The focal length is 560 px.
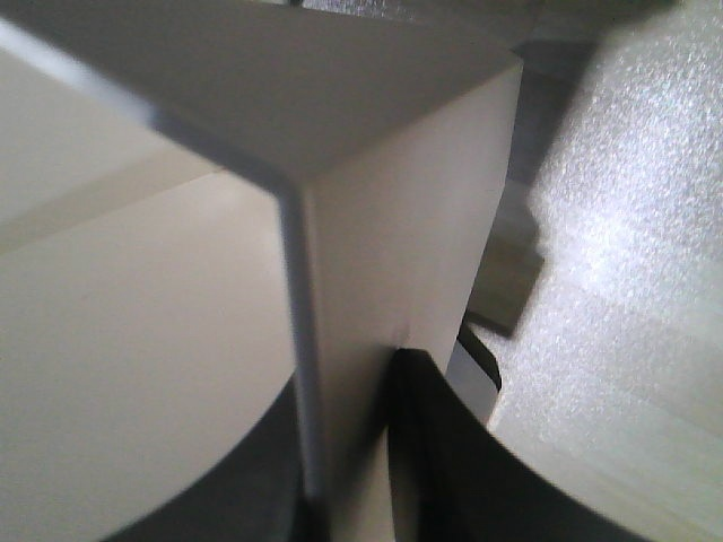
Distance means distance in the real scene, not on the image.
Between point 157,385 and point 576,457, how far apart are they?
1.204m

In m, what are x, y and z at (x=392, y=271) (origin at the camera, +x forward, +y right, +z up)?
(0.090, 0.005, -0.003)

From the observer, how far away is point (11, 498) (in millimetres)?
197

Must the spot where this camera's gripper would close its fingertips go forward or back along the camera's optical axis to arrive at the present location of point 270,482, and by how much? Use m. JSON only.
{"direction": "back", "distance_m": 0.050}

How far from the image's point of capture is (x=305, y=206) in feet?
0.180

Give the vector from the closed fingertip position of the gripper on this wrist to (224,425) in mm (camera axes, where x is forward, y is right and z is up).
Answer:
(150, -67, -53)

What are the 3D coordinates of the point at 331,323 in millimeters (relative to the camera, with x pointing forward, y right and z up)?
(71, -4, -9)

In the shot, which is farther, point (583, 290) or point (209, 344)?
point (583, 290)

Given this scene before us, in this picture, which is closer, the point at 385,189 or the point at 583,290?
the point at 385,189

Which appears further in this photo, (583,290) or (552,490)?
(583,290)

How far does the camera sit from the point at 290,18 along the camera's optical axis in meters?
0.108

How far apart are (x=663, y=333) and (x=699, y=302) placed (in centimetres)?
5.1

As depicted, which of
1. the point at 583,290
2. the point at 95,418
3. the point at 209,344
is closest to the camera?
the point at 95,418

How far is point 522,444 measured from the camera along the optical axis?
52.97 inches

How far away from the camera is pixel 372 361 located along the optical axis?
9.4cm

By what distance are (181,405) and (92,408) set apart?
0.132ft

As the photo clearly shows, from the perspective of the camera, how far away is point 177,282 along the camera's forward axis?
0.371 m

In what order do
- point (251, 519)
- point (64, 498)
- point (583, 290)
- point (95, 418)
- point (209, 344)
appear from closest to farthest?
point (251, 519) < point (64, 498) < point (95, 418) < point (209, 344) < point (583, 290)

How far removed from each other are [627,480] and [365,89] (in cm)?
139.2

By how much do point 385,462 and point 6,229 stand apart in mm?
314

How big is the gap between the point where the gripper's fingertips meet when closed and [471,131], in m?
0.061

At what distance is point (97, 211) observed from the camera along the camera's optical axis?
39.3 cm

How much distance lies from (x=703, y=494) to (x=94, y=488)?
1.341 metres

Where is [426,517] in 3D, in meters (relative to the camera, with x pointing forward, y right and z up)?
(0.076, 0.009, -0.036)

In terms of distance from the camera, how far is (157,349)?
318 millimetres

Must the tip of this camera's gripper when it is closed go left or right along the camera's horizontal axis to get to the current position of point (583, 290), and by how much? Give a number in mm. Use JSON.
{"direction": "right", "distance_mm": 254}

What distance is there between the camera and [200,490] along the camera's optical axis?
0.225 ft
